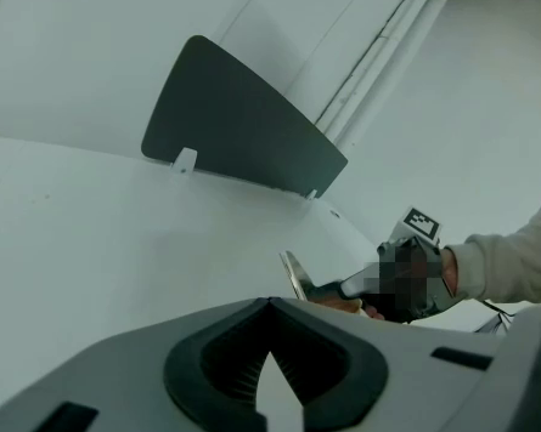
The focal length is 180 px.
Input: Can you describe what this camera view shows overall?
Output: The view looks across a pale white surface with a dark panel held up by small light-coloured clips and plain walls behind. From the right, a person's arm in a light sleeve reaches in, with a device bearing a black-and-white square marker at the hand and a shiny metal tool in front of it. Part of the gripper, in grey and black, fills the bottom edge.
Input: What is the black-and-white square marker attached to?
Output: It is on top of the device at the person's hand.
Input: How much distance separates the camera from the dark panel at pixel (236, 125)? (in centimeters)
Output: 38.6
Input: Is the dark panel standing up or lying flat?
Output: It is standing up.
